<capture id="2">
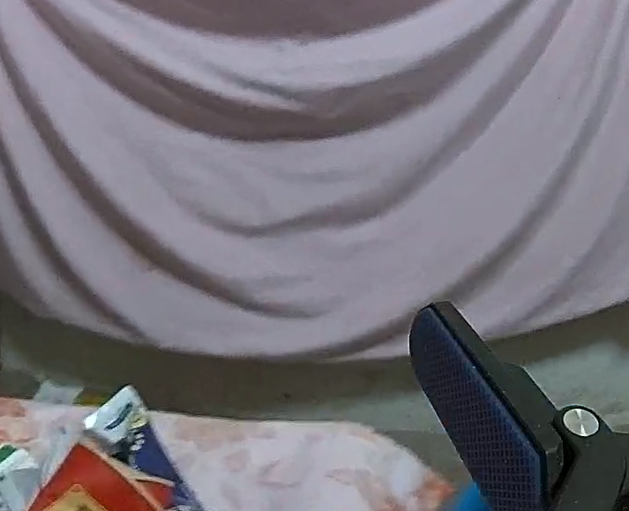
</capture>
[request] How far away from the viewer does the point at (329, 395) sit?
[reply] 1248 mm
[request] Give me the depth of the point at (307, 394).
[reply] 1253 mm
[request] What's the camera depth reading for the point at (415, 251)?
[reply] 1074 mm
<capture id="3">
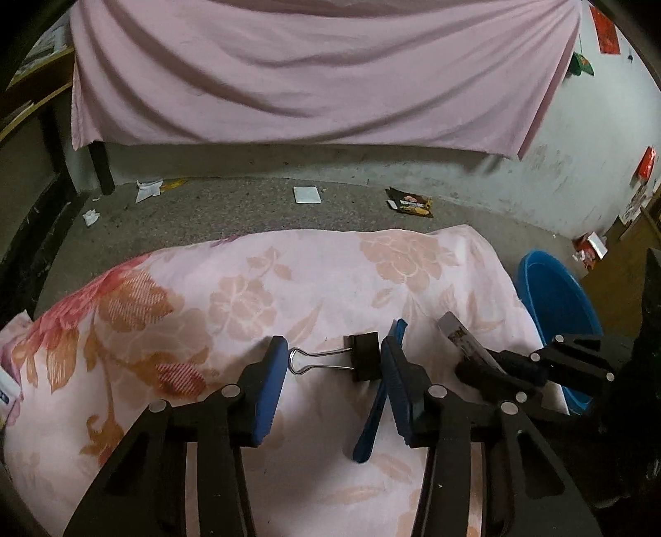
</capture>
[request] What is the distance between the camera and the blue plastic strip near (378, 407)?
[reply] 115 mm
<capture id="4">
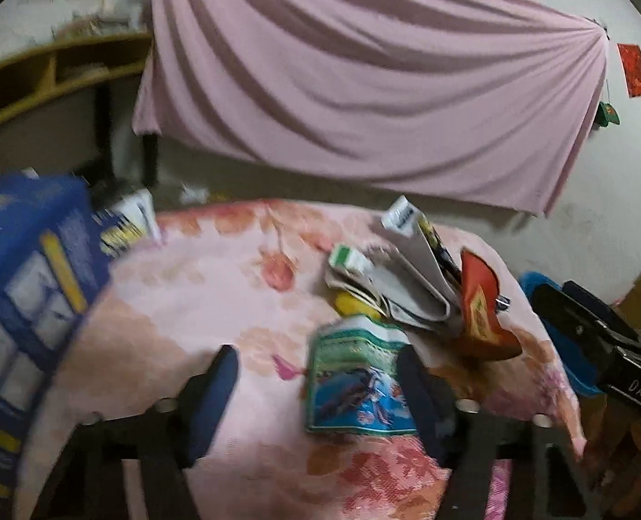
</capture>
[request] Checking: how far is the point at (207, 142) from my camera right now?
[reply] 889 mm
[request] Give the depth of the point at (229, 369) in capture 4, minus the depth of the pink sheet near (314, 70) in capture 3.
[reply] -469 mm
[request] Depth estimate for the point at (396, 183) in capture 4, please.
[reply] 1010 mm
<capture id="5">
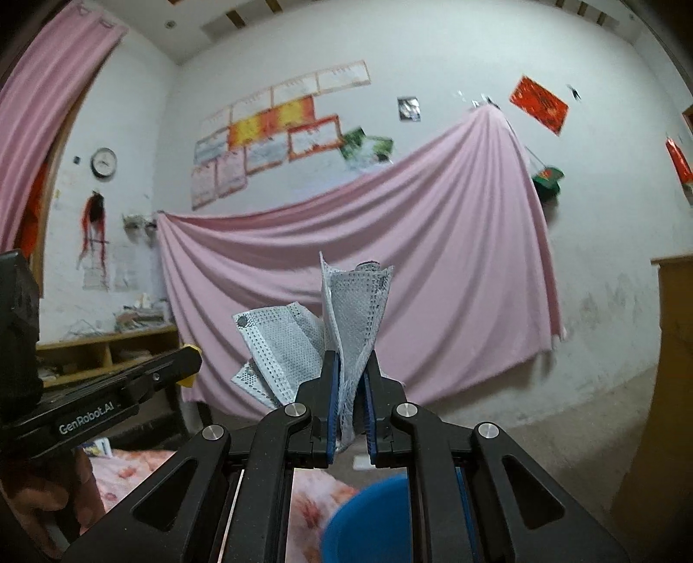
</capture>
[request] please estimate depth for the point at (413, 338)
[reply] 979 mm
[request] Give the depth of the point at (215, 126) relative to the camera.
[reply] 1305 mm
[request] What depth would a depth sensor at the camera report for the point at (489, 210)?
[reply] 918 mm
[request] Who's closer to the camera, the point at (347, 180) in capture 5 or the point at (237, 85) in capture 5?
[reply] The point at (347, 180) in capture 5
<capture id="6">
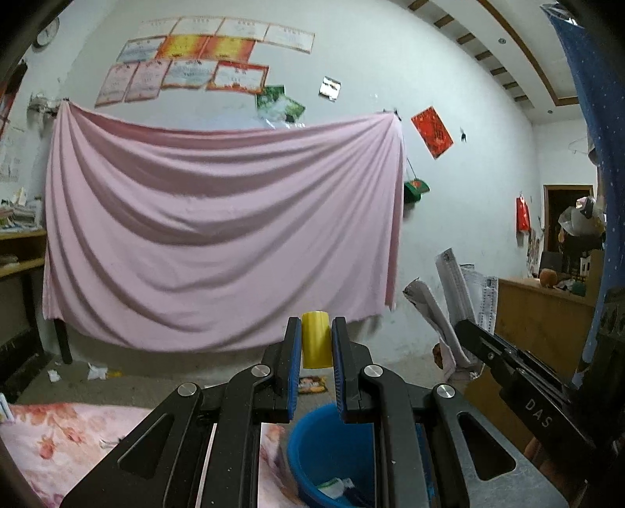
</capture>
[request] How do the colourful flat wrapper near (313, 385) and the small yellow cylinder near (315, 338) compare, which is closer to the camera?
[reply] The small yellow cylinder
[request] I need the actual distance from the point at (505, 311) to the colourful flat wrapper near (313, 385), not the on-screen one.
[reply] 953 mm
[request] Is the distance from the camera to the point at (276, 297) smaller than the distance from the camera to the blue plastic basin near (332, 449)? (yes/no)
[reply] No
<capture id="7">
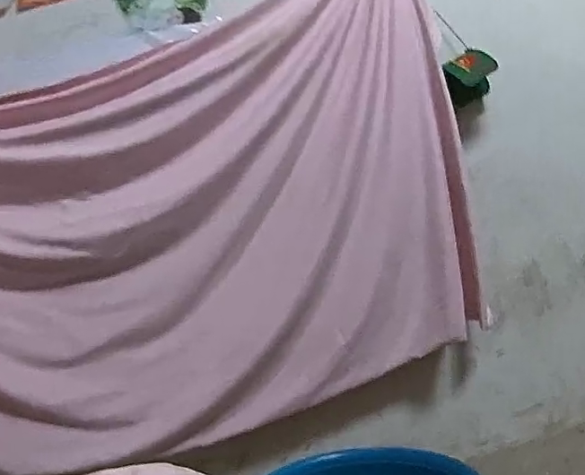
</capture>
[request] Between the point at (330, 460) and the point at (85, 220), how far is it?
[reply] 861 mm
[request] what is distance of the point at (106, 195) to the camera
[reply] 1260 mm
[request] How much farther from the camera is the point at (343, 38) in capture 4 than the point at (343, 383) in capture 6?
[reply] 633 mm
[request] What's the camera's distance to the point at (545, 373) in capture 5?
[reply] 892 mm
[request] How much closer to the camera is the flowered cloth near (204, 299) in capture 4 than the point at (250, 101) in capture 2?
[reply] 885 mm
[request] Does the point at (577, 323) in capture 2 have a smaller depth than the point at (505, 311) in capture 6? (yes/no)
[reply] No
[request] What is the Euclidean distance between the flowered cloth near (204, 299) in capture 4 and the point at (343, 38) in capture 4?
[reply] 942 mm
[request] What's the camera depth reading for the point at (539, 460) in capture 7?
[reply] 1447 mm
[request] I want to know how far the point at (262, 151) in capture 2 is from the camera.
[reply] 1081 mm
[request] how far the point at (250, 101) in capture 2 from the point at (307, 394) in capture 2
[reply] 678 mm
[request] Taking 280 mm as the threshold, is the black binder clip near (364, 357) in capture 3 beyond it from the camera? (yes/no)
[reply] No
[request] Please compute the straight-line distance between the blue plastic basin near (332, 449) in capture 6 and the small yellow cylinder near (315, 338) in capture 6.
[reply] 440 mm
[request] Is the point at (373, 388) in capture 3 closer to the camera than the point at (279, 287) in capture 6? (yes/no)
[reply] Yes
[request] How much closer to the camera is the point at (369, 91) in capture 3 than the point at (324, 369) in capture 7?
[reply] 691 mm
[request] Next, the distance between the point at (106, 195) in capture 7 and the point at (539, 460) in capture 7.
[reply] 1424 mm
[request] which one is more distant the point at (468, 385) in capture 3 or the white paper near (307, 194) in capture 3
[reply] The white paper near (307, 194) in capture 3
